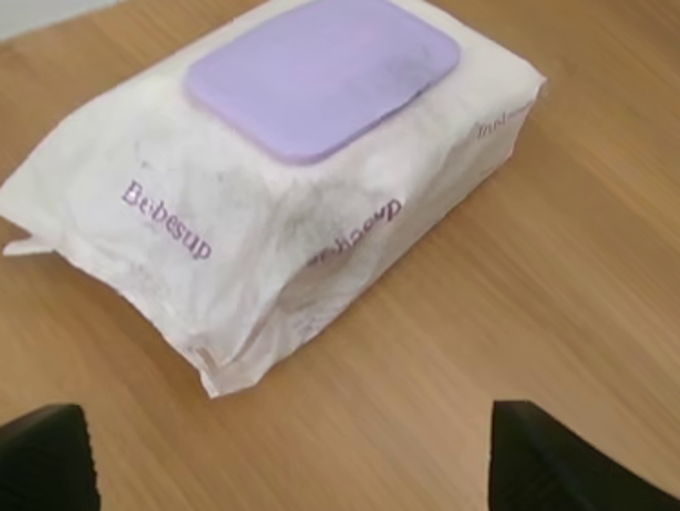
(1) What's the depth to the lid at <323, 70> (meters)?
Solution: 0.282 meters
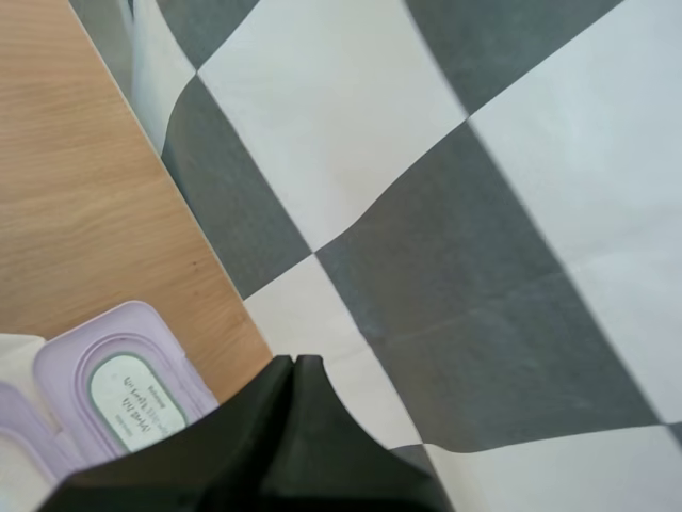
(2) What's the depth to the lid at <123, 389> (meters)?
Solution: 0.207 meters
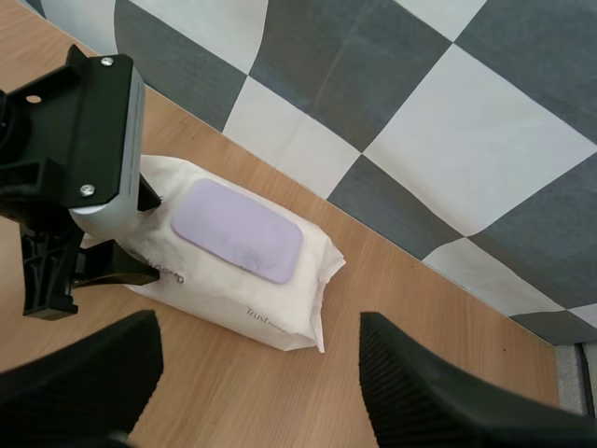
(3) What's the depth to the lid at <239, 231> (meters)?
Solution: 0.309 meters
